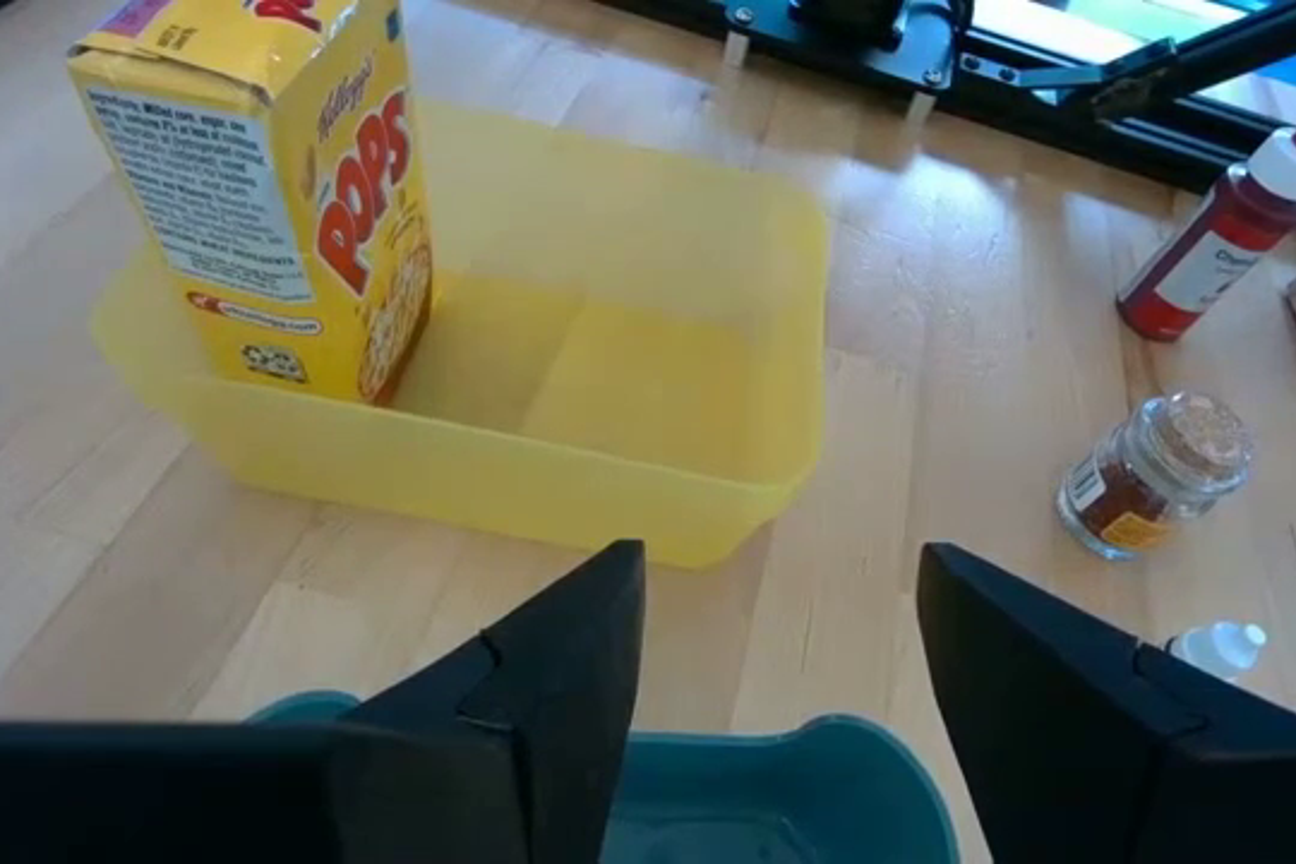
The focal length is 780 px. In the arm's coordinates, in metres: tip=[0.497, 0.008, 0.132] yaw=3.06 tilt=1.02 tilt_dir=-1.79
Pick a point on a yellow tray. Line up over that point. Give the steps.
Yellow tray: pixel (651, 361)
Going straight down, the gripper lands at: (666, 765)
Error right in the picture ≈ -0.007 m
Error up in the picture ≈ 0.154 m
Picture right, in the arm's axes = (cos(yaw), sin(yaw)) = (cos(3.06), sin(3.06)) = (-0.997, 0.082)
Picture up, in the arm's axes = (-sin(yaw), cos(yaw)) = (-0.082, -0.997)
Move = error right × picture right + error up × picture up = -0.007 × (-0.997, 0.082) + 0.154 × (-0.082, -0.997) = (-0.006, -0.154) m
Goal = tip + move = (0.497, 0.008) + (-0.006, -0.154) = (0.491, -0.146) m
Distance to move = √((-0.006)² + (-0.154)²) = 0.154 m
Lined up to begin with (within 0.02 m)? 0.154 ≥ 0.02, so no
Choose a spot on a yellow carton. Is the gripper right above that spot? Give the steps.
Yellow carton: pixel (258, 195)
Going straight down, the gripper lands at: (666, 765)
Error right in the picture ≈ -0.106 m
Error up in the picture ≈ 0.096 m
Picture right, in the arm's axes = (cos(yaw), sin(yaw)) = (cos(3.06), sin(3.06)) = (-0.997, 0.082)
Picture up, in the arm's axes = (-sin(yaw), cos(yaw)) = (-0.082, -0.997)
Move = error right × picture right + error up × picture up = -0.106 × (-0.997, 0.082) + 0.096 × (-0.082, -0.997) = (0.098, -0.104) m
Goal = tip + move = (0.497, 0.008) + (0.098, -0.104) = (0.595, -0.096) m
Distance to move = √(0.098² + (-0.104)²) = 0.143 m
Lined up (within 0.02 m)? 0.143 ≥ 0.02, so no
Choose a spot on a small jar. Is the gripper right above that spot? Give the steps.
Small jar: pixel (1153, 469)
Going straight down, the gripper lands at: (666, 765)
Error right in the picture ≈ 0.157 m
Error up in the picture ≈ 0.096 m
Picture right, in the arm's axes = (cos(yaw), sin(yaw)) = (cos(3.06), sin(3.06)) = (-0.997, 0.082)
Picture up, in the arm's axes = (-sin(yaw), cos(yaw)) = (-0.082, -0.997)
Move = error right × picture right + error up × picture up = 0.157 × (-0.997, 0.082) + 0.096 × (-0.082, -0.997) = (-0.164, -0.083) m
Goal = tip + move = (0.497, 0.008) + (-0.164, -0.083) = (0.333, -0.075) m
Distance to move = √((-0.164)² + (-0.083)²) = 0.184 m
Lined up (within 0.02 m)? 0.184 ≥ 0.02, so no
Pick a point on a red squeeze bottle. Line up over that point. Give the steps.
Red squeeze bottle: pixel (1220, 229)
Going straight down, the gripper lands at: (666, 765)
Error right in the picture ≈ 0.217 m
Error up in the picture ≈ 0.208 m
Picture right, in the arm's axes = (cos(yaw), sin(yaw)) = (cos(3.06), sin(3.06)) = (-0.997, 0.082)
Picture up, in the arm's axes = (-sin(yaw), cos(yaw)) = (-0.082, -0.997)
Move = error right × picture right + error up × picture up = 0.217 × (-0.997, 0.082) + 0.208 × (-0.082, -0.997) = (-0.233, -0.190) m
Goal = tip + move = (0.497, 0.008) + (-0.233, -0.190) = (0.264, -0.182) m
Distance to move = √((-0.233)² + (-0.190)²) = 0.301 m
Lined up to begin with (within 0.02 m)? 0.301 ≥ 0.02, so no
